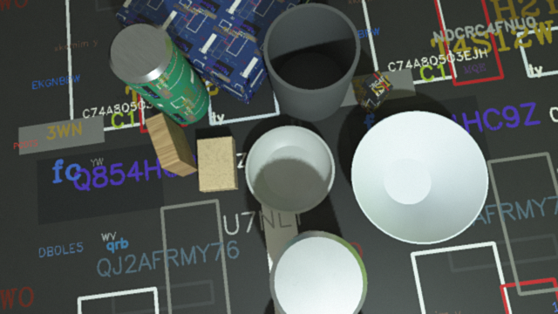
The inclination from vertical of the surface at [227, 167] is 89°.
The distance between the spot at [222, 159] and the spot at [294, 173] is 8cm.
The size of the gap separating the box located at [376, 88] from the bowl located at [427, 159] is 2cm.
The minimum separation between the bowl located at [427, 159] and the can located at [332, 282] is 3cm.
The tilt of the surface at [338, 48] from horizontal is 89°.
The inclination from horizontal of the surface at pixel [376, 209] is 49°.
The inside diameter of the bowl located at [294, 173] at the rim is 9cm.
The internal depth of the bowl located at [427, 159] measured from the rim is 4cm.
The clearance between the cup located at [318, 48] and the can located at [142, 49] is 7cm.
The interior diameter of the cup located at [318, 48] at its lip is 8cm.
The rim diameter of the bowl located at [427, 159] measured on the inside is 12cm.
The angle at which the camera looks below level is 79°.
